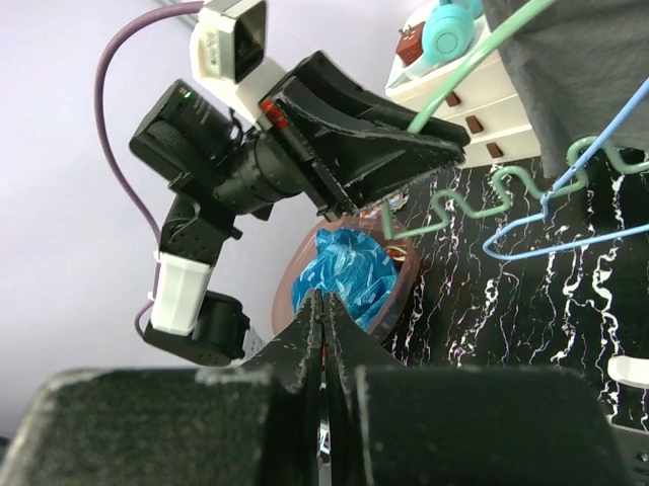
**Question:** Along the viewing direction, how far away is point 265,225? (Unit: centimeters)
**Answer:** It's 111.5 cm away.

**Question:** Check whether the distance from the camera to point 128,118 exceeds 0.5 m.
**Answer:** Yes

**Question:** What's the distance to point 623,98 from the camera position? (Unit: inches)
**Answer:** 21.5 in, roughly.

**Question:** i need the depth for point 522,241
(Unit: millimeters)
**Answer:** Roughly 688 mm from the viewpoint.

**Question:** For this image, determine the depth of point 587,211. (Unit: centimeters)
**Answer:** I'd estimate 62.4 cm.

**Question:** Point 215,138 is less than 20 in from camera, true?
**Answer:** Yes

